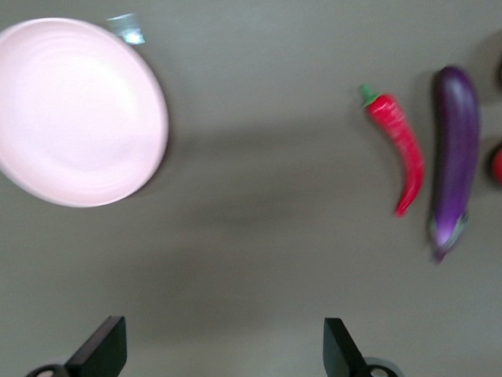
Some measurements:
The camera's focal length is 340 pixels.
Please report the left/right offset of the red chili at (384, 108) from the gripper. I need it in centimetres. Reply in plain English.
The left-right offset of the red chili at (384, 108) with respect to the end effector is 16.4 centimetres to the right.
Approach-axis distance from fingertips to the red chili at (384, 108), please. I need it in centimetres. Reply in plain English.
In the pointing direction, the distance still to close between the jaws and the red chili at (384, 108) is 22.4 centimetres.
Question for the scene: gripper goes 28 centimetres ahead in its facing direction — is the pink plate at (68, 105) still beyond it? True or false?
false
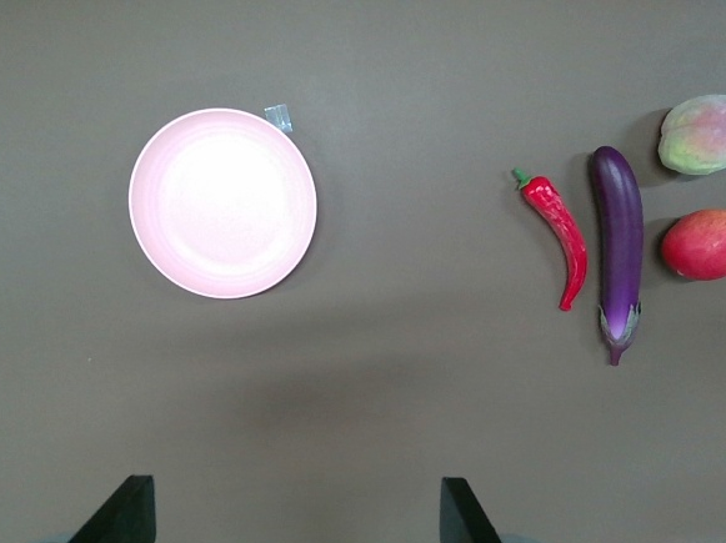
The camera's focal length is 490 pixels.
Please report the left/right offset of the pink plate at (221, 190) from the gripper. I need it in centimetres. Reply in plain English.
The left-right offset of the pink plate at (221, 190) with respect to the end effector is 10.7 centimetres to the left.
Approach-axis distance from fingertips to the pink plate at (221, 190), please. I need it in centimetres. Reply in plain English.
In the pointing direction, the distance still to close between the jaws and the pink plate at (221, 190) is 37.1 centimetres.
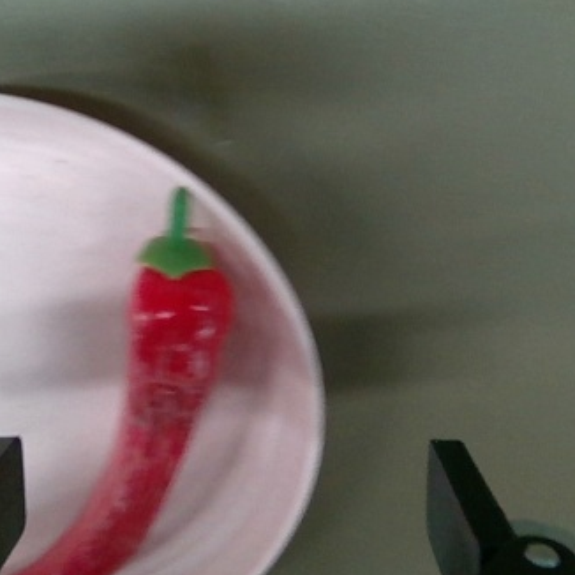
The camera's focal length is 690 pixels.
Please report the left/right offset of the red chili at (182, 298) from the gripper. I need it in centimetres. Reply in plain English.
The left-right offset of the red chili at (182, 298) with respect to the end effector is 1.4 centimetres to the left.
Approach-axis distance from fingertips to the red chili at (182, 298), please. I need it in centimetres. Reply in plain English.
In the pointing direction, the distance still to close between the jaws and the red chili at (182, 298) is 2.7 centimetres.
